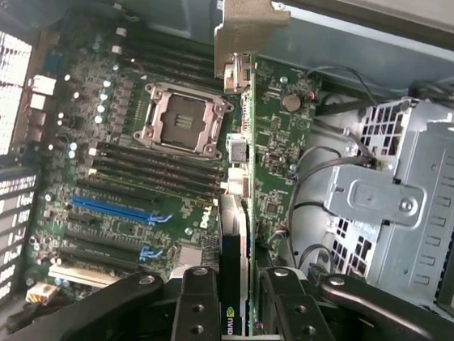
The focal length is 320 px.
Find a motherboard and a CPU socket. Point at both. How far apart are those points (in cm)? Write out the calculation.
Motherboard: pixel (142, 126), depth: about 36.2 cm
CPU socket: pixel (184, 120), depth: about 36.1 cm
Offset across the image: about 4.8 cm
Depth offset = 36.2 - 36.1 = 0.1 cm
Straight-line distance = sqrt(offset across the image^2 + depth offset^2) = sqrt(4.8^2 + 0.1^2) = 4.8 cm
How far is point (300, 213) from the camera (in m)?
0.38
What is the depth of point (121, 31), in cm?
34.2
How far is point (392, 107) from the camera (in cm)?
32.3
